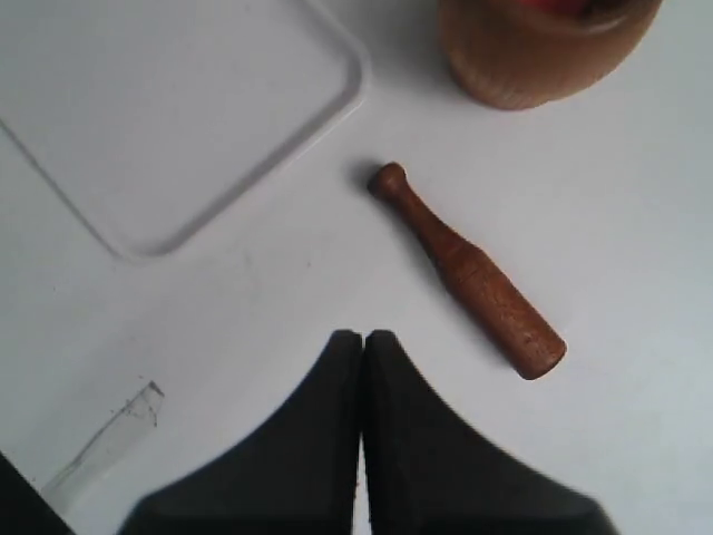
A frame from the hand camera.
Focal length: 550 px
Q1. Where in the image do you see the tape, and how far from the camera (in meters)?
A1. [106, 444], 0.326 metres

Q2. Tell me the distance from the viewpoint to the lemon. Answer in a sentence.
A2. I can't answer that: there isn't a lemon in the photo.

